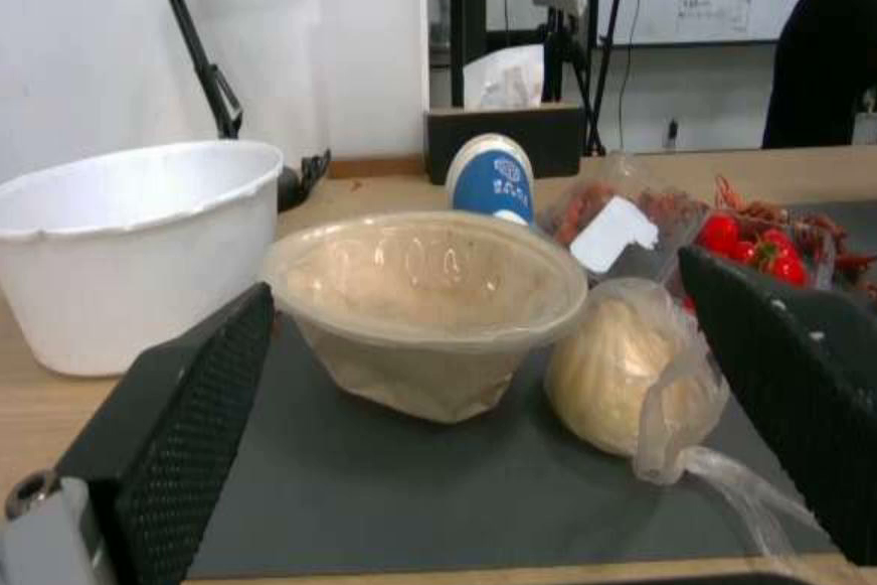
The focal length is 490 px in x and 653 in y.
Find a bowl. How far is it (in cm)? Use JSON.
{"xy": [422, 305], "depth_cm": 34.5}
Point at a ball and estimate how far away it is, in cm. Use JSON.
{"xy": [612, 375], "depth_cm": 25.1}
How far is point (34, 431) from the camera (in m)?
0.30
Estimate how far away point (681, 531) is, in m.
0.22
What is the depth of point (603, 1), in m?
2.46
